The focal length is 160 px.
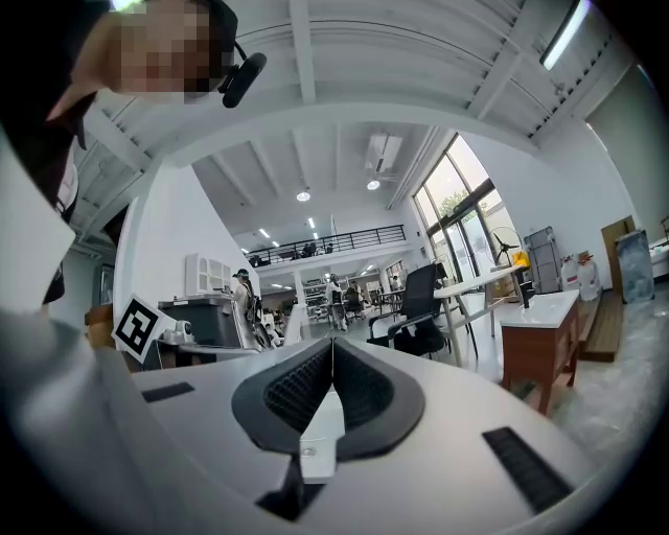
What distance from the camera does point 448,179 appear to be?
3939 mm

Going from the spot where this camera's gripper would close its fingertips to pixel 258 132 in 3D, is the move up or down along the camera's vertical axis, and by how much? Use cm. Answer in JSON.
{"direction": "up", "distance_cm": 118.0}

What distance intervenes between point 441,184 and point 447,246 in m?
2.071

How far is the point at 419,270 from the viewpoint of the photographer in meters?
1.230

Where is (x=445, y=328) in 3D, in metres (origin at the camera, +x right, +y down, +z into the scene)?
(0.852, 0.508, 1.026)

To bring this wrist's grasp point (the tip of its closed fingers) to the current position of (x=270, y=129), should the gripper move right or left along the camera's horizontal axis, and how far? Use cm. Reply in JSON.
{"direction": "left", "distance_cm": 55.2}

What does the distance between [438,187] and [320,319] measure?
20.491 feet

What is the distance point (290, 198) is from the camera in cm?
640.7

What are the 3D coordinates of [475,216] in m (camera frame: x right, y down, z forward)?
(3.812, -1.267, 3.399)

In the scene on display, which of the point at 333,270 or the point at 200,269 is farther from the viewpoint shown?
the point at 333,270

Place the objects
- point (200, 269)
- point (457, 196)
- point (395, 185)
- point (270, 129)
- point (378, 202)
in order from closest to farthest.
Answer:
point (270, 129) → point (200, 269) → point (457, 196) → point (395, 185) → point (378, 202)

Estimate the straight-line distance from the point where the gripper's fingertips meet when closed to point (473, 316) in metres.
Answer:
1.609

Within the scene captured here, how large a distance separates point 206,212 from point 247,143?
3.179 meters

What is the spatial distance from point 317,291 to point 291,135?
18.254 ft

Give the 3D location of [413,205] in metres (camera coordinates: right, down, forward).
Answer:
(3.169, -2.359, 5.851)

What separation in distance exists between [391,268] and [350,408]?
676.8 centimetres

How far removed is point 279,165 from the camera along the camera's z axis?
5144 mm

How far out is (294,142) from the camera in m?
4.362

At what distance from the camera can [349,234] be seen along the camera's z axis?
6603 millimetres

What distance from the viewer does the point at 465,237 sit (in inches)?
153.28

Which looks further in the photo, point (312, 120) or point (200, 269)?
point (200, 269)

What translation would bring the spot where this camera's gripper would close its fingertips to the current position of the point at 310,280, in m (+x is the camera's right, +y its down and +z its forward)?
(-0.995, 0.657, 6.228)

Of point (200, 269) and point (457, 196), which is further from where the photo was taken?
point (457, 196)

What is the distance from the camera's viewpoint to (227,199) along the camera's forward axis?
5633 millimetres

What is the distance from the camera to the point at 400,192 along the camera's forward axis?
5956mm

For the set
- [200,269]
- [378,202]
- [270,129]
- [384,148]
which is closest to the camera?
[270,129]

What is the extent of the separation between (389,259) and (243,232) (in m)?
6.556
